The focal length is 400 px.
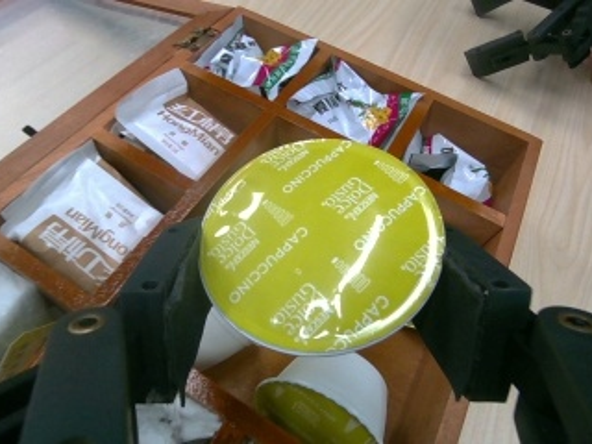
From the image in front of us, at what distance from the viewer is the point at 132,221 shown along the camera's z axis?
17.6 centimetres

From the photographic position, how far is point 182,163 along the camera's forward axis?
0.617 feet

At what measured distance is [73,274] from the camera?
159mm

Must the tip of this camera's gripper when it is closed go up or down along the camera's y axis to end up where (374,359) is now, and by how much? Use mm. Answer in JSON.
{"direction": "down", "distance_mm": 58}

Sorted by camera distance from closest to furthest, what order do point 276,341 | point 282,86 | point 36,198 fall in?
point 276,341 < point 36,198 < point 282,86

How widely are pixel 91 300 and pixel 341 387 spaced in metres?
0.09

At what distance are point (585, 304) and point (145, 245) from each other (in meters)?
0.23

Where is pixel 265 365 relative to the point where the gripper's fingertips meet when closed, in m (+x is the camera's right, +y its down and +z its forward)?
(-0.016, 0.058, 0.069)

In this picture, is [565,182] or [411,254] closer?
[411,254]

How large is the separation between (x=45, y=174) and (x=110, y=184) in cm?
2.6

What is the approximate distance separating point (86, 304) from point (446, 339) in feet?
0.39

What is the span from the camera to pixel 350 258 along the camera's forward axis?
0.281 feet

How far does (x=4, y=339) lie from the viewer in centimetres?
13.7

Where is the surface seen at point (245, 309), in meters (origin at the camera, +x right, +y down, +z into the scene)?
(-0.011, 0.018, 0.083)

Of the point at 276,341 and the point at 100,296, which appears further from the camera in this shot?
the point at 100,296

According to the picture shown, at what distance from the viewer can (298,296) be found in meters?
0.08

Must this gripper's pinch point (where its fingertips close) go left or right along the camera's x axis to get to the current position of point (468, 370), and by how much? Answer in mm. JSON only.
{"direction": "right", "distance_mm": 30}

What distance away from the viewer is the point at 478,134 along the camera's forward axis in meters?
0.23

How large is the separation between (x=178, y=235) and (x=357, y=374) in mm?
92

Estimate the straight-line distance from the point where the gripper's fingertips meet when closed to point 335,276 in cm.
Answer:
3.1

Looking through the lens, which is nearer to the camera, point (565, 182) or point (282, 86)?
point (282, 86)

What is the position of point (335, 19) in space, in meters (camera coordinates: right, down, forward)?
(0.034, -0.176, 0.350)

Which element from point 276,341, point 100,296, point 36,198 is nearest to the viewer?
point 276,341

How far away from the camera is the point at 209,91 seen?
21.2cm

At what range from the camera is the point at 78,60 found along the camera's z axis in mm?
275

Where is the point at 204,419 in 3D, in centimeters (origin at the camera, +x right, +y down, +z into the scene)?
(-3.1, 6.6, 13.1)
